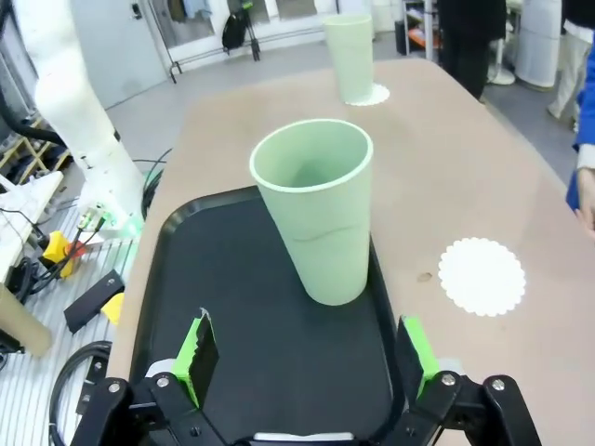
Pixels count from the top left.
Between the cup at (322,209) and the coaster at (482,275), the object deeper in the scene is the coaster.
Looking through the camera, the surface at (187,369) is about 10.0 centimetres away.
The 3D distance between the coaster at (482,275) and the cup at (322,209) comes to 20.7 centimetres.
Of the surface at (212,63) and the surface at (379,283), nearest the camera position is the surface at (379,283).
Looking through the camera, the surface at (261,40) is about 338.0 centimetres away.
